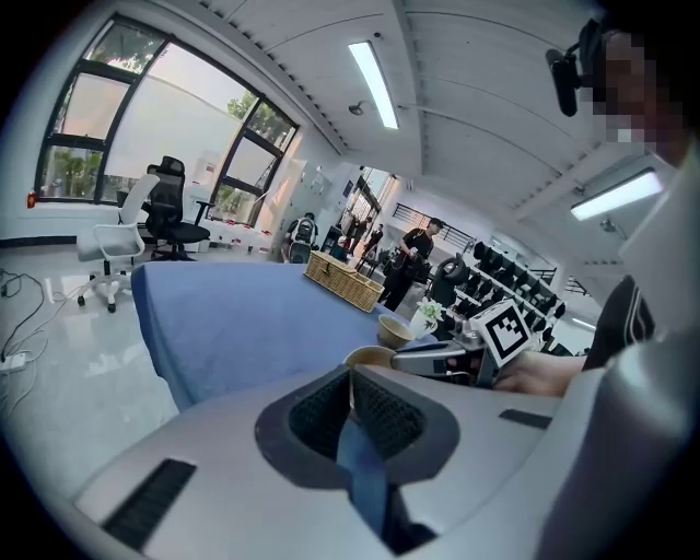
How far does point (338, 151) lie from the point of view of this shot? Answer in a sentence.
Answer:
Seen from the camera, point (338, 151) lies at a depth of 3255 mm.
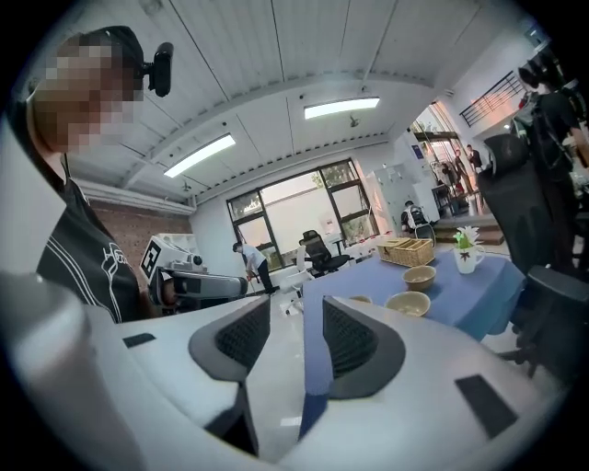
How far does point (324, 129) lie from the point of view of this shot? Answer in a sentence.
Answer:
Seen from the camera, point (324, 129) lies at a depth of 2469 mm.
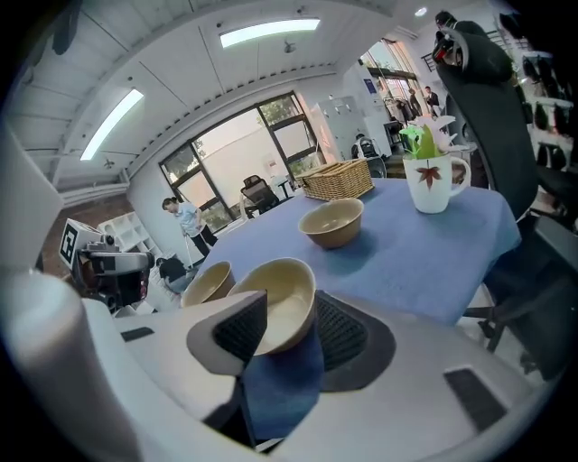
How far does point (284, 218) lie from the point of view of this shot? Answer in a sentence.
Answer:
Seen from the camera, point (284, 218) lies at a depth of 483 mm.
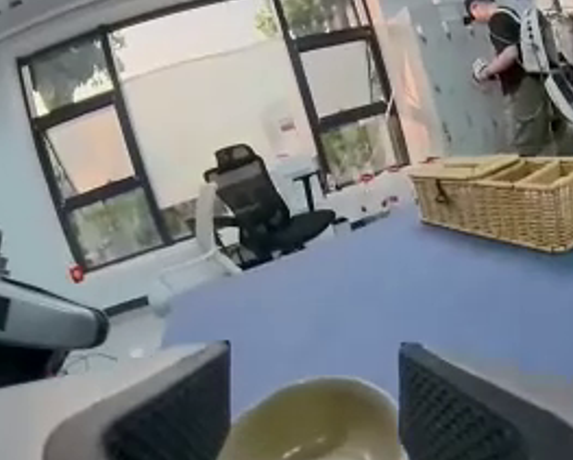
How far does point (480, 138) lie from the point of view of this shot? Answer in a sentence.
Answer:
Seen from the camera, point (480, 138) lies at a depth of 2708 mm.
